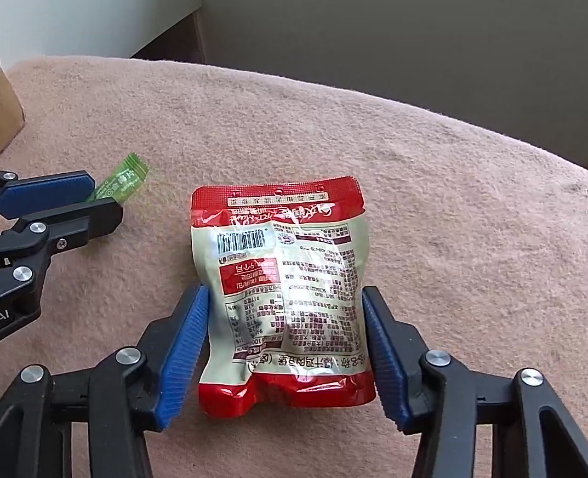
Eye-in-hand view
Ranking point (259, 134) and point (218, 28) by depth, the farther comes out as point (218, 28).
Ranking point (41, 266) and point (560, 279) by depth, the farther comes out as point (560, 279).
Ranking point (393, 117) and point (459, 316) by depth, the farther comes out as point (393, 117).
